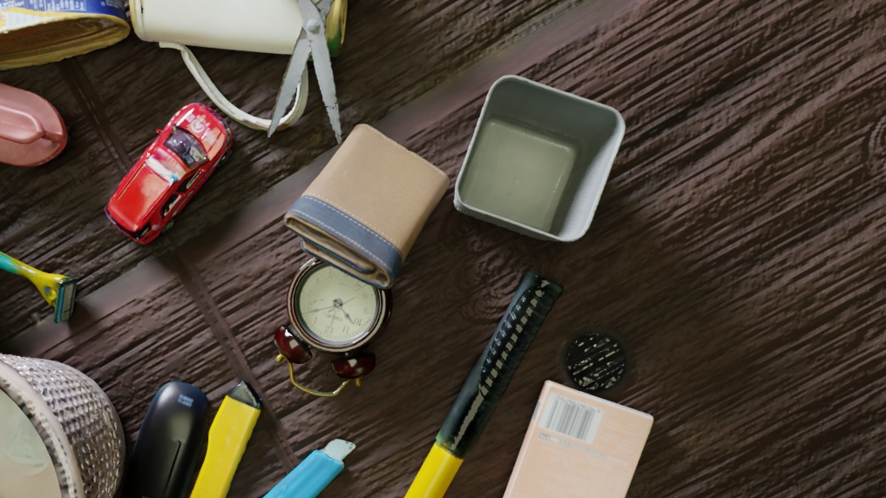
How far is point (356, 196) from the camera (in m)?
0.573
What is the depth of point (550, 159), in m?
0.521
